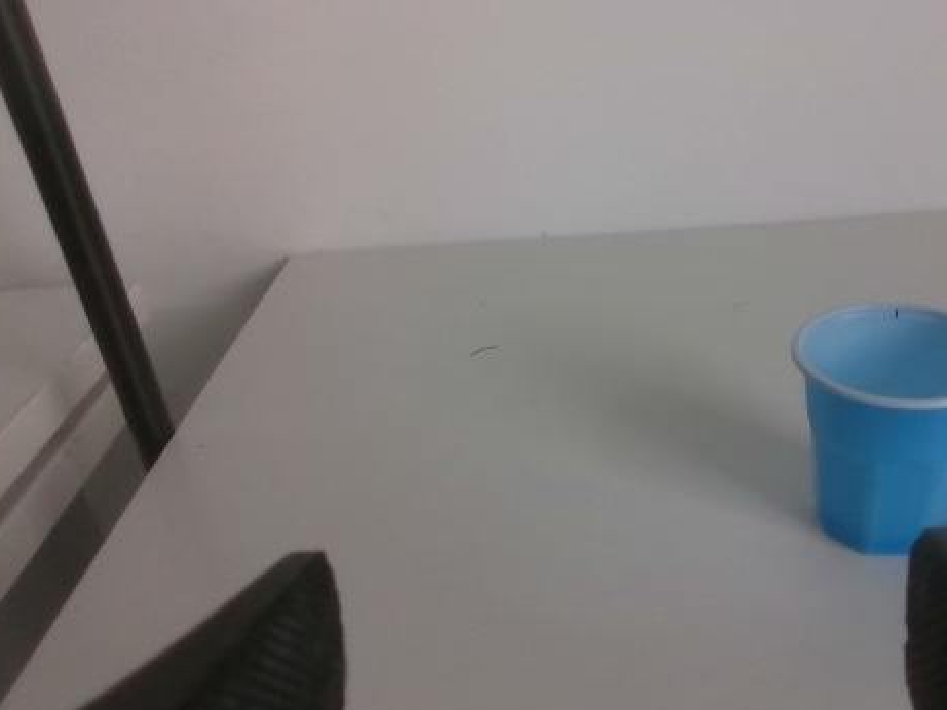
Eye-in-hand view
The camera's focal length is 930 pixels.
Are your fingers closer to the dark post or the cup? cup
